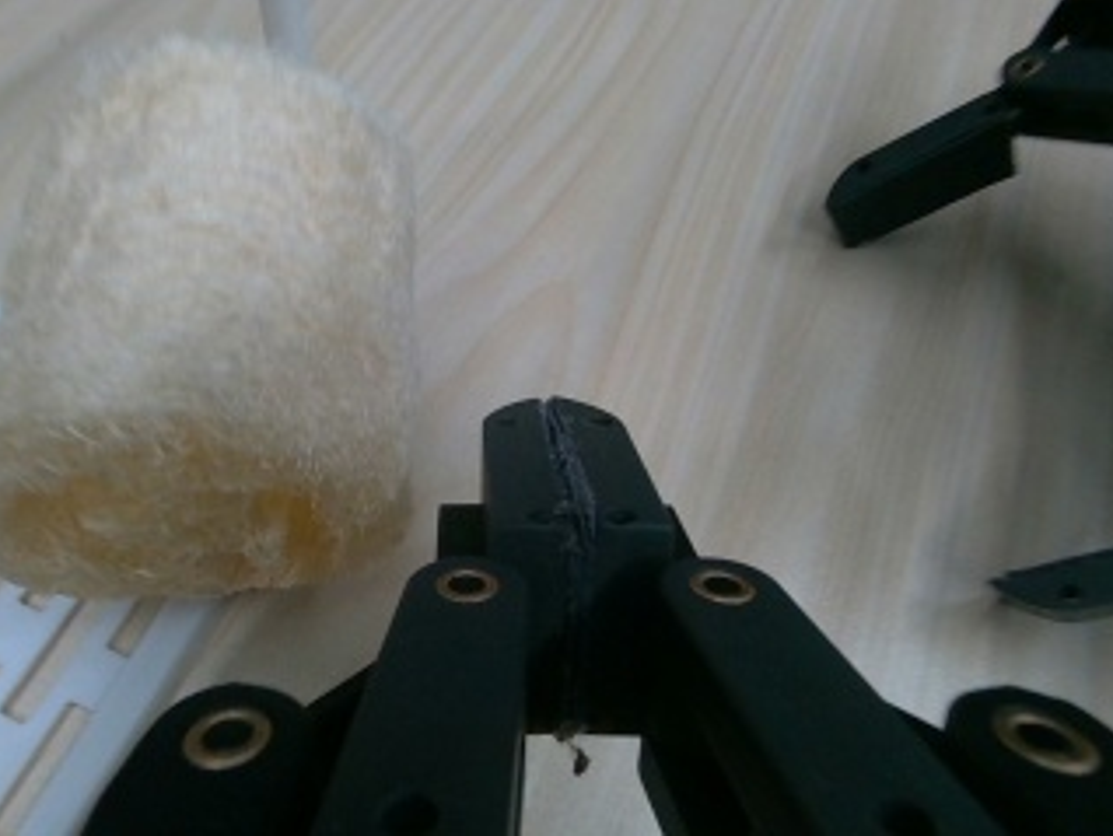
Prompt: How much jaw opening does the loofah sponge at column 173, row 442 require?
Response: I'd say 5.4 centimeters.

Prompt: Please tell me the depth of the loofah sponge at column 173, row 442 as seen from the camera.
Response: 9.0 centimeters from the camera.

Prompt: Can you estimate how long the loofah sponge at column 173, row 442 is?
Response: It's 8.2 centimeters long.

